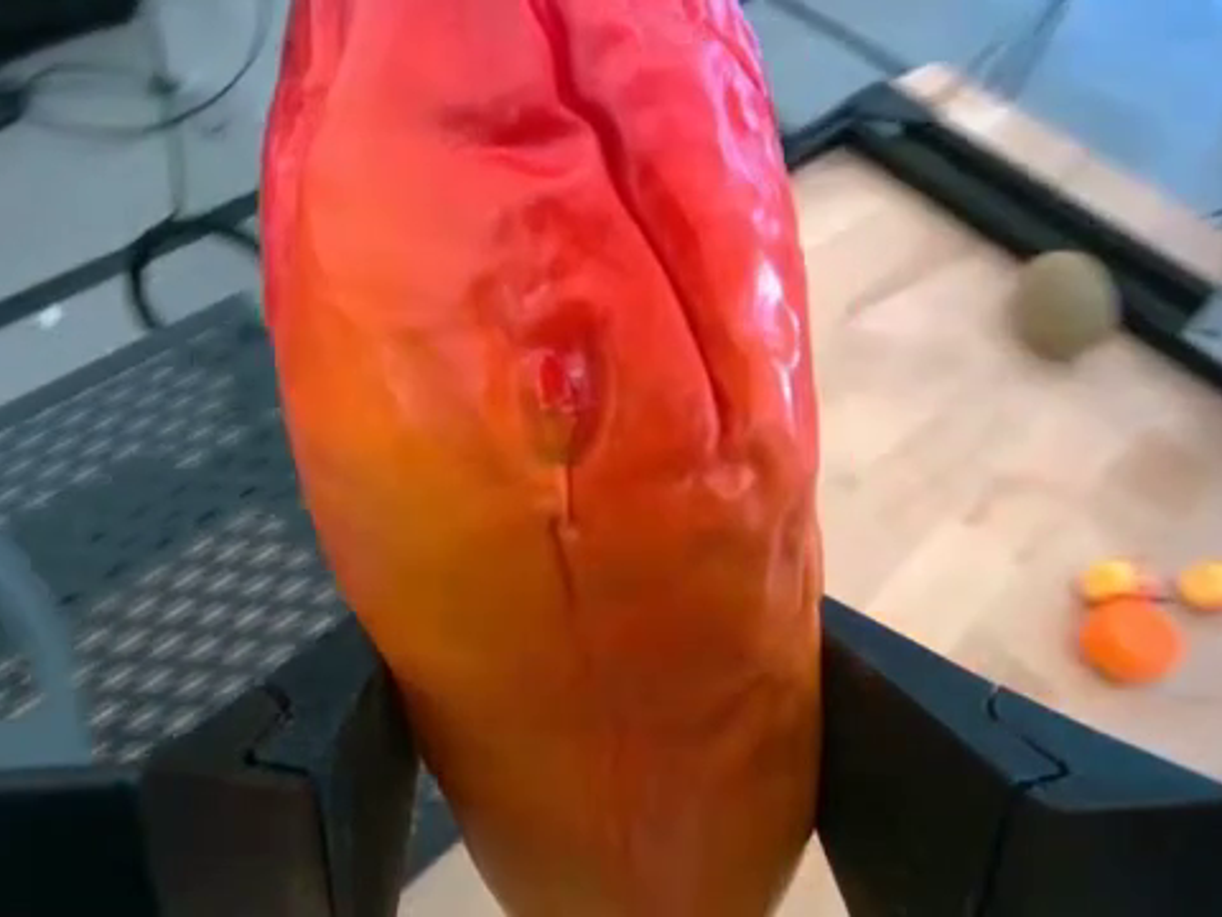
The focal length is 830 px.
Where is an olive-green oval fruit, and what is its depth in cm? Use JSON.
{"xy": [1065, 296], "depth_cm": 53.5}
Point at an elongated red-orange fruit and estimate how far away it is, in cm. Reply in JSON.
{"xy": [538, 319], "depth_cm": 6.8}
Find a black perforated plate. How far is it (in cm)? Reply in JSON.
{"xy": [126, 469], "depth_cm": 28.0}
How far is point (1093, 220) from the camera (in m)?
0.61
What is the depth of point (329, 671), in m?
0.08
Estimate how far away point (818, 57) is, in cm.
232.7
